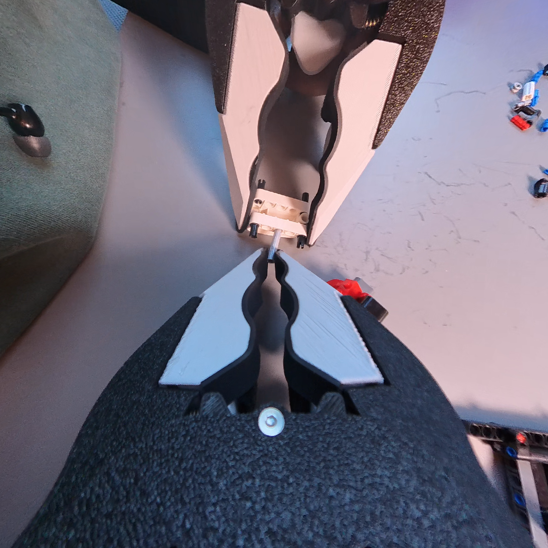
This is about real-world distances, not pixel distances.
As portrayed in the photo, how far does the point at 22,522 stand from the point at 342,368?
0.571 ft

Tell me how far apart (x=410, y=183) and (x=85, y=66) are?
0.781 feet

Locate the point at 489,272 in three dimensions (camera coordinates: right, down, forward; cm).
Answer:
(15.9, -0.1, 17.0)

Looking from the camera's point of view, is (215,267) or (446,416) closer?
(446,416)

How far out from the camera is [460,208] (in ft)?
0.592

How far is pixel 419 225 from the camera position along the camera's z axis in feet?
0.569

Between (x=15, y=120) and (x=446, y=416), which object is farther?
(x=15, y=120)

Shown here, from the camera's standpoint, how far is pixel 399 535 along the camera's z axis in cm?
3.8

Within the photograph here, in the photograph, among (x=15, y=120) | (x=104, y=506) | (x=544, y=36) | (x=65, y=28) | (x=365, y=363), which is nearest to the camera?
(x=104, y=506)

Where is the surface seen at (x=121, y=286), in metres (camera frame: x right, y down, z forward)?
(-0.094, 0.007, 0.141)

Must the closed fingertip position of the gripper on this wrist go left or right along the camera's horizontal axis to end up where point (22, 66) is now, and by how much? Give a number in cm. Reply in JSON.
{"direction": "left", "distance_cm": 12.8}

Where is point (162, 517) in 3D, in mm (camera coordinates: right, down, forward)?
(-19, 41, 39)

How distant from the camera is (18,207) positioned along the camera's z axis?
4.21 inches

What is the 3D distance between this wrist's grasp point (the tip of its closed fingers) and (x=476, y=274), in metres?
0.150

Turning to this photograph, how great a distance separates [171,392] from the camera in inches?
2.41

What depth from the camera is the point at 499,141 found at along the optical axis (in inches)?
7.90

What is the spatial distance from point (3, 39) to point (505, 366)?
338 mm

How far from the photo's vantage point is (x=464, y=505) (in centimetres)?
4.1

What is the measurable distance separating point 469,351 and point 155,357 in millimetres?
189

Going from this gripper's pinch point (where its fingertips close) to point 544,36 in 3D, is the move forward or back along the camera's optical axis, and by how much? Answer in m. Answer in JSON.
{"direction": "forward", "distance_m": 0.088}

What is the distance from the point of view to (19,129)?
0.348 ft

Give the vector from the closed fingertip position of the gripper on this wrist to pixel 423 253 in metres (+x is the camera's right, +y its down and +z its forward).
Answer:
(0.109, 0.000, 0.015)

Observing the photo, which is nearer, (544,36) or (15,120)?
(15,120)

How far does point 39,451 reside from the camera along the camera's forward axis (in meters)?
0.118

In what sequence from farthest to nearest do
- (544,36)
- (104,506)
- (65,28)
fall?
(544,36) → (65,28) → (104,506)

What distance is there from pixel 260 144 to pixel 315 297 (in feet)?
0.288

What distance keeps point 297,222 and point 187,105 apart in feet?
0.418
